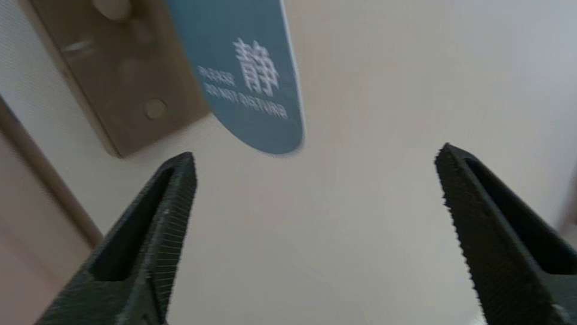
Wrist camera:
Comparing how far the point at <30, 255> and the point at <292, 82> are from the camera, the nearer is the point at <292, 82>.
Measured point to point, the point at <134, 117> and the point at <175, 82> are 3.4 cm apart.
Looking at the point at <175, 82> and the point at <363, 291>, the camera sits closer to the point at <175, 82>.
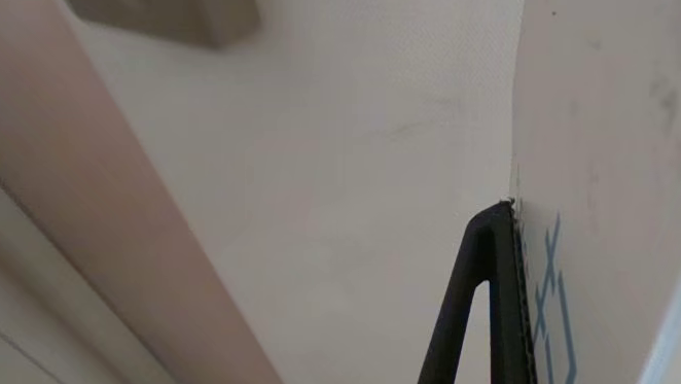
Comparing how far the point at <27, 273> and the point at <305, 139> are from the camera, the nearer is the point at <305, 139>.
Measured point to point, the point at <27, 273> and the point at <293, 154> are 54.8 cm apart.
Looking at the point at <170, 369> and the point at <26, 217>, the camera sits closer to the point at <26, 217>.
